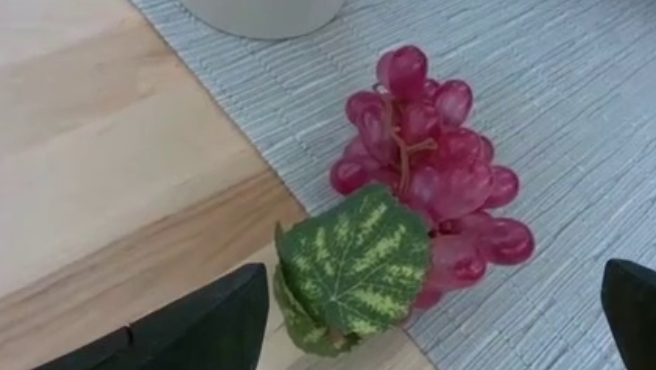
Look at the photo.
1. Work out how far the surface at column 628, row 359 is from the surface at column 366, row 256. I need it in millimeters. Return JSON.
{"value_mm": 79}
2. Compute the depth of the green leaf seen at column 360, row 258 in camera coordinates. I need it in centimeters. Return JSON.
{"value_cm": 15.4}
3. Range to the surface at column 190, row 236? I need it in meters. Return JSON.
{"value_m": 0.204}
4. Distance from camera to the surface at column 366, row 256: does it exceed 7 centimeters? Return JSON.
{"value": true}
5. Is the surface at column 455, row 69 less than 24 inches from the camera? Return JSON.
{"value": true}
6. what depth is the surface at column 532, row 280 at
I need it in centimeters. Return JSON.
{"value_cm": 21.4}
